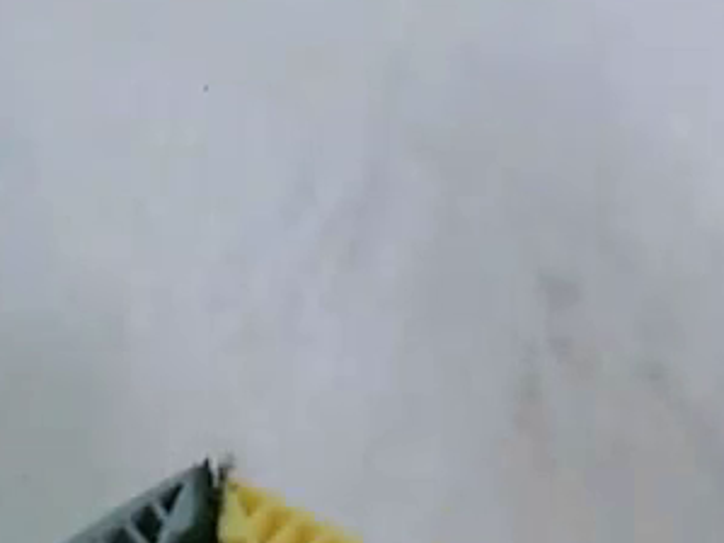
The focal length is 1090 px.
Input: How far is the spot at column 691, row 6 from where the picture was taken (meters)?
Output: approximately 0.257 m
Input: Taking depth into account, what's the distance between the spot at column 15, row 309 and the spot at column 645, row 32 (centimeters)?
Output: approximately 15.1 cm
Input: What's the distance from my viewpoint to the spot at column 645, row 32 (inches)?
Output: approximately 10.0 in
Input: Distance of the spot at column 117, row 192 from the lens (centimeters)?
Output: approximately 23.0 cm
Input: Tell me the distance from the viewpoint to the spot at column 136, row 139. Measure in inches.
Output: approximately 9.3 in
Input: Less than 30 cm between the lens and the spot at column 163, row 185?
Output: yep
